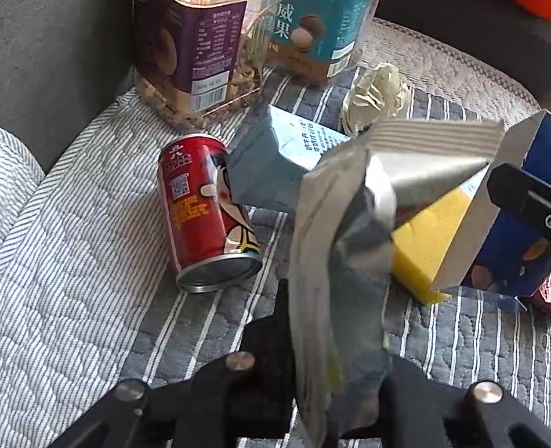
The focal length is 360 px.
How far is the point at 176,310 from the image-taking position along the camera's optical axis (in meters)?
0.208

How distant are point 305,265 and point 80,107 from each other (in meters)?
0.248

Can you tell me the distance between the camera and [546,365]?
0.216 metres

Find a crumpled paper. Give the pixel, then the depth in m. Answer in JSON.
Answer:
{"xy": [376, 97], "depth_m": 0.261}

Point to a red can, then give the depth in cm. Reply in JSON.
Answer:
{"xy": [207, 214], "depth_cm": 18.9}

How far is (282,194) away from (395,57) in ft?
0.951

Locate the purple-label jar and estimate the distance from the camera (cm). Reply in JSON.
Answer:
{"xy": [196, 16], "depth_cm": 18.8}

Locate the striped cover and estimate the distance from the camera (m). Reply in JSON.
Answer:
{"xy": [63, 289], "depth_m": 0.200}

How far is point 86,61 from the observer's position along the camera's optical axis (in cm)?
21.4

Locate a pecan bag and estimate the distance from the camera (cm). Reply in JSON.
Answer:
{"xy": [341, 277], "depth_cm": 6.2}

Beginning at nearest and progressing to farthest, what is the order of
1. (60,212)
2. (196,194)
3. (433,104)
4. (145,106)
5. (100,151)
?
1. (196,194)
2. (60,212)
3. (100,151)
4. (145,106)
5. (433,104)

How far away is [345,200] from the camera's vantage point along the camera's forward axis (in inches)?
2.42

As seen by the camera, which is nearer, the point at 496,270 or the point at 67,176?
the point at 496,270

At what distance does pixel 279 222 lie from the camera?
24.7 centimetres

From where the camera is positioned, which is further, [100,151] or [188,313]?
[100,151]

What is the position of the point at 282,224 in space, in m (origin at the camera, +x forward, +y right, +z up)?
(0.246, 0.005, 0.000)

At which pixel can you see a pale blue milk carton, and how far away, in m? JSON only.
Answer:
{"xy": [275, 167], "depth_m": 0.174}

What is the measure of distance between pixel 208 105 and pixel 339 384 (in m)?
0.237

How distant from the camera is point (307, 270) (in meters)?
0.067

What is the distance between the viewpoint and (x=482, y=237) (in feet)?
0.453

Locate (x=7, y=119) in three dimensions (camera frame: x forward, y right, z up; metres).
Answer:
(0.167, -0.168, 0.060)

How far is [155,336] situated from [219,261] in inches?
2.66

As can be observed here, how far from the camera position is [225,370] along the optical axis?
79mm
